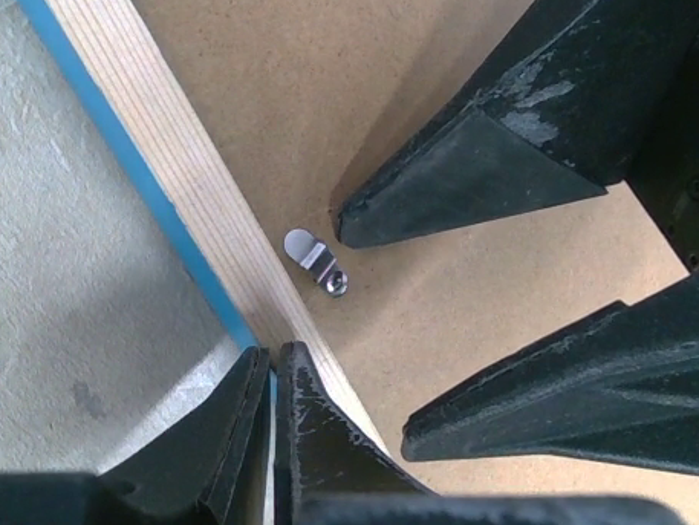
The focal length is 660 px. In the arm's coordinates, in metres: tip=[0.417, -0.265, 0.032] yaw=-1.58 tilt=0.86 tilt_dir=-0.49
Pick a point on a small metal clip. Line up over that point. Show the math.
Small metal clip: at (308, 251)
Where the gripper would land: (244, 340)
Error right in the picture ≈ 0.014 m
Error up in the picture ≈ 0.023 m
Picture right, in the arm's axes = (cos(yaw), sin(yaw)) = (cos(-1.58), sin(-1.58)) = (-0.009, -1.000)
Picture up, in the arm's axes = (-sin(yaw), cos(yaw)) = (1.000, -0.009)
Move = error right × picture right + error up × picture up = 0.014 × (-0.009, -1.000) + 0.023 × (1.000, -0.009) = (0.023, -0.014) m
New position = tip + move = (0.417, -0.265) + (0.023, -0.014) = (0.440, -0.279) m
Distance to move = √(0.023² + (-0.014)²) = 0.027 m
Already lined up (within 0.02 m)? 0.027 ≥ 0.02, so no
